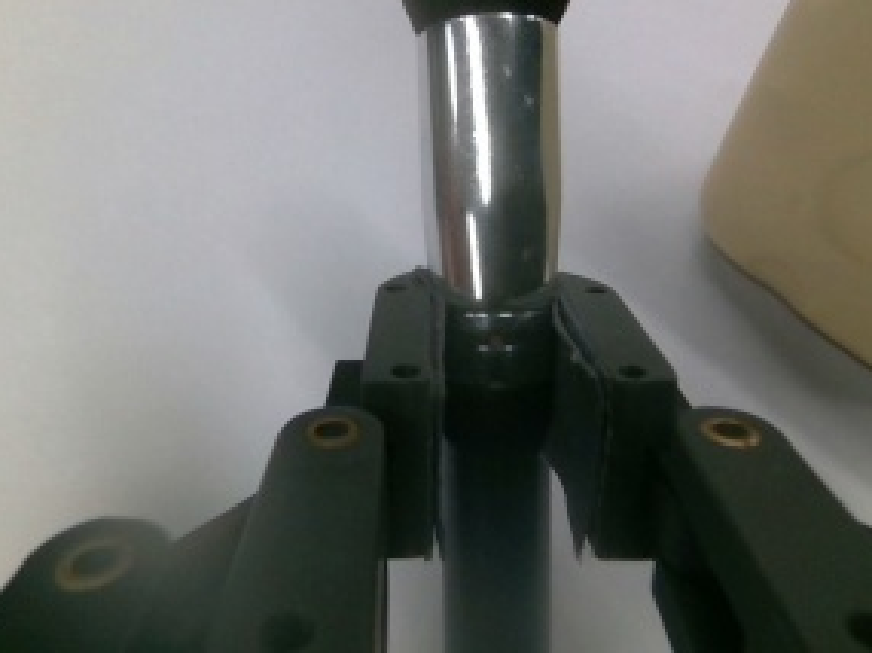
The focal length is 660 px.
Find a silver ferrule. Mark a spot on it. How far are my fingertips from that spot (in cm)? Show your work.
Where the fingertips would meet: pixel (484, 323), depth ≈ 11.2 cm
Silver ferrule: pixel (489, 53), depth ≈ 7.8 cm
Forward = object depth - fingertip depth = 7.8 - 11.2 = -3.4 cm
Right of the fingertips ≈ -0.2 cm
Down from the fingertips ≈ -3.4 cm
Straight-line distance = sqrt(forward^2 + right^2 + down^2) = sqrt((-3.4)^2 + (-0.2)^2 + (-3.4)^2) = 4.8 cm
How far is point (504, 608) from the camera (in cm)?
8.8
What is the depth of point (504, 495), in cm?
8.6
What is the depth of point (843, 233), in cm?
14.0
